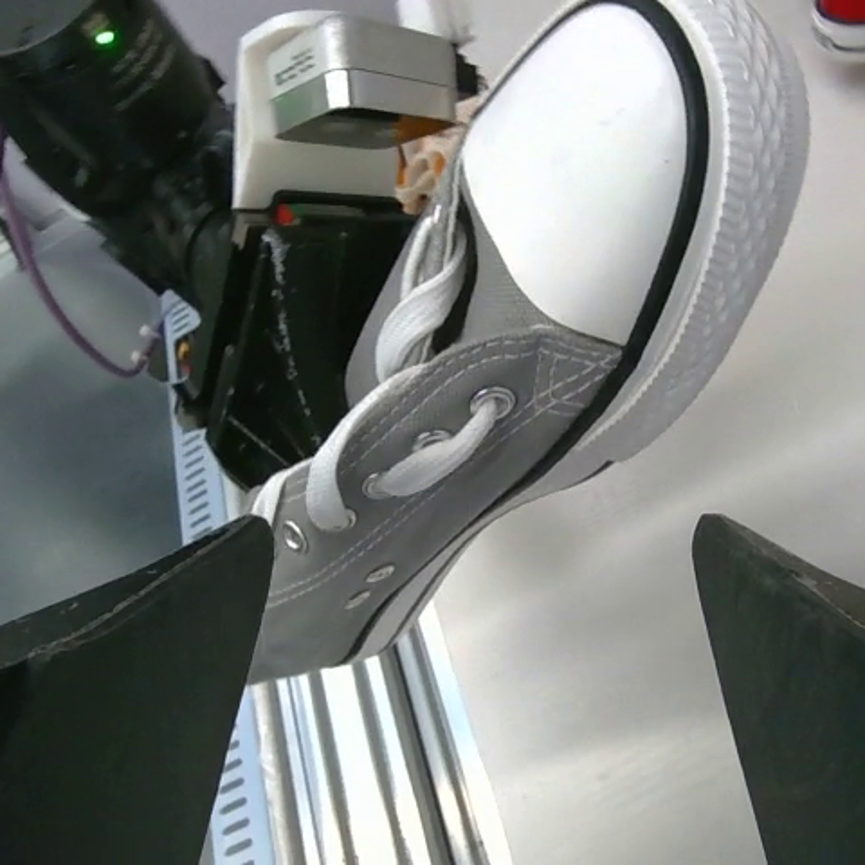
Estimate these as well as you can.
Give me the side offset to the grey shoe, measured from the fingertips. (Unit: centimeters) Right: 1.9cm
